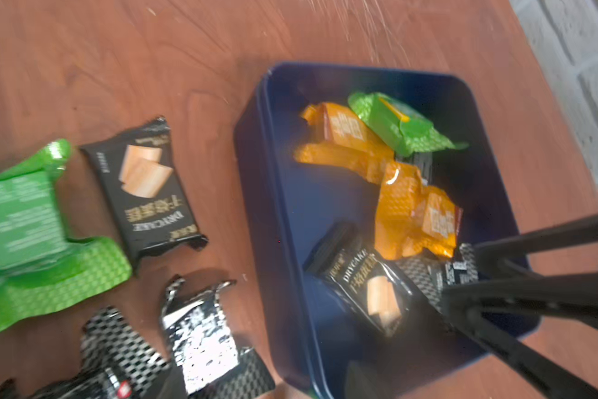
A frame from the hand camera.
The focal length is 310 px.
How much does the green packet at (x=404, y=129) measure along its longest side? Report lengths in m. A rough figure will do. Roughly 0.08 m.
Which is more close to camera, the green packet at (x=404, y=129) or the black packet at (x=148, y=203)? The black packet is nearer the lens.
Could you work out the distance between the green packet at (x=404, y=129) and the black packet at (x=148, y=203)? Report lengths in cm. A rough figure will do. Around 18 cm, point to point.
